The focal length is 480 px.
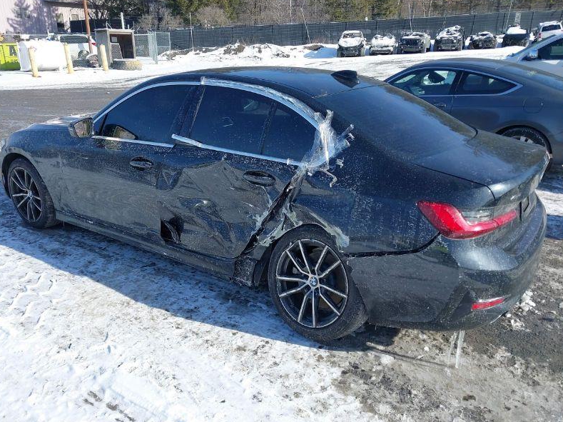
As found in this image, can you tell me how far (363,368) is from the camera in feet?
9.77

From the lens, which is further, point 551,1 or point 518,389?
point 551,1

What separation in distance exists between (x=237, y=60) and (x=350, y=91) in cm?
3200

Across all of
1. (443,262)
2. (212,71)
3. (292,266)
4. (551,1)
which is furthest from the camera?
(551,1)

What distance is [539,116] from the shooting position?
603 cm

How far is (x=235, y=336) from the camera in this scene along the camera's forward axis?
3.30m

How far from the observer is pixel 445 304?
8.92 ft

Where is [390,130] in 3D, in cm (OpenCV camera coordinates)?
(73, -54, 322)

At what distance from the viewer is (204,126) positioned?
3670 mm

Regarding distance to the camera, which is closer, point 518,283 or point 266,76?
point 518,283

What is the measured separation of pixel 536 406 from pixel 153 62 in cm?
3214

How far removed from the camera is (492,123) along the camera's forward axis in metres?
6.30

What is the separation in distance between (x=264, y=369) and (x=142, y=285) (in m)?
1.48

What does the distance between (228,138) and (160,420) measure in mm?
1929

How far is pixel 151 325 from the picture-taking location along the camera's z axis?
342 cm

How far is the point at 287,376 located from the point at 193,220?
1392mm

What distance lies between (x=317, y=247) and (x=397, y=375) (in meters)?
0.92

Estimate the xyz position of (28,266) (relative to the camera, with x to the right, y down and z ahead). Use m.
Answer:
(-2.26, 0.50, 4.28)

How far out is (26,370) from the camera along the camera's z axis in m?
2.95

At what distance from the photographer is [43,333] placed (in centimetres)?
331

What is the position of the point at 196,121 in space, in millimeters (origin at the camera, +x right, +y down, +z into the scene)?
(-656, -690, 3715)

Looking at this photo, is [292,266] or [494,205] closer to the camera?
[494,205]

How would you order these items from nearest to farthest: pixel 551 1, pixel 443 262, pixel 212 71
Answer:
pixel 443 262, pixel 212 71, pixel 551 1
